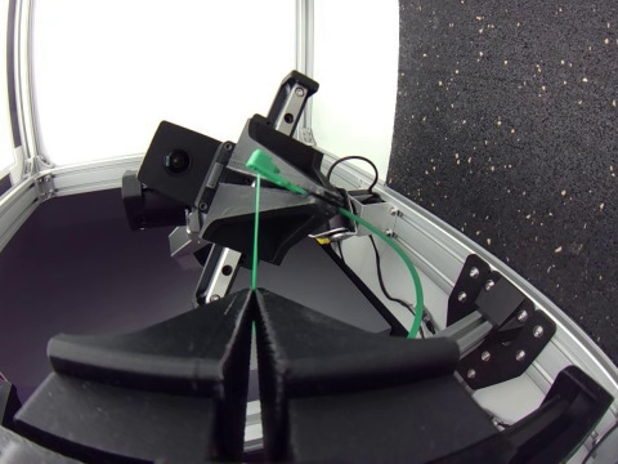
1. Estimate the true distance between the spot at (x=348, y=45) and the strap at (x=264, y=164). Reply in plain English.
Going straight from the spot at (x=348, y=45) to the strap at (x=264, y=164) covers 0.59 meters.
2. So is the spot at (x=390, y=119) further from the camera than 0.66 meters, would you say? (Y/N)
N
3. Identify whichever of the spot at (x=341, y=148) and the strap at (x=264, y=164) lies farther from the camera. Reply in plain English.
Between the strap at (x=264, y=164) and the spot at (x=341, y=148), the one that lies farther from the camera is the spot at (x=341, y=148).
